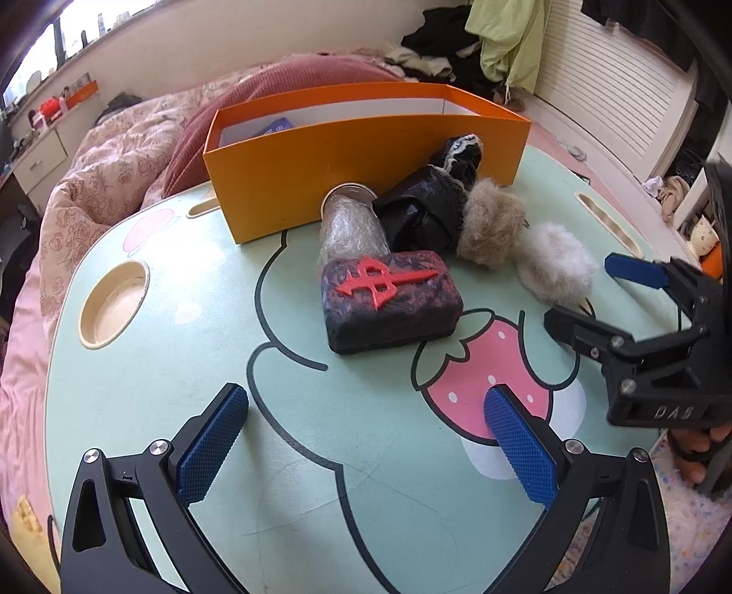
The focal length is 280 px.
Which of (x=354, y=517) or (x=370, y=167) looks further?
(x=370, y=167)

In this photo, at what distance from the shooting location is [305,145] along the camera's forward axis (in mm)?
131

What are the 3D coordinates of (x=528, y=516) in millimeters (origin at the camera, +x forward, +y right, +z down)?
(79, 70, 90)

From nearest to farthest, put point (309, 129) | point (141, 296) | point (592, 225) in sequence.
point (309, 129) < point (141, 296) < point (592, 225)

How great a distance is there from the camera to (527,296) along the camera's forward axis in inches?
5.77

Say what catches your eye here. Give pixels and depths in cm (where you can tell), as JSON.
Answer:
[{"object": "crinkled black bag", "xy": [421, 213], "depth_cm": 13.7}, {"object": "clear plastic-wrapped roll", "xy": [350, 226]}, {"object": "red emblem", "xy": [377, 281], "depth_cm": 11.5}, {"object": "strawberry", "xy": [480, 365], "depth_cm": 12.3}]

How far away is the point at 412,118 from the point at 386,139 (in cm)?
2.1

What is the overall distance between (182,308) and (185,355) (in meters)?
0.033

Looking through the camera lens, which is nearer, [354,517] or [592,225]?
[354,517]

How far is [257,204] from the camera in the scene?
0.150 m

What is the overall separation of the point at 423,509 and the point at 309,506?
44 mm

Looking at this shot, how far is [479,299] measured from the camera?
0.476 feet

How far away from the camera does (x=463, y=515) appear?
84mm

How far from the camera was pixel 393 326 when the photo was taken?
11.0 centimetres

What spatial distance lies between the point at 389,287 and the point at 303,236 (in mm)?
86

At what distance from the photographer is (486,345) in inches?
5.08

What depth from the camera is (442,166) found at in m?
0.146

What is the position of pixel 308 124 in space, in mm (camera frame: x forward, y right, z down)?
(223, -53, -172)
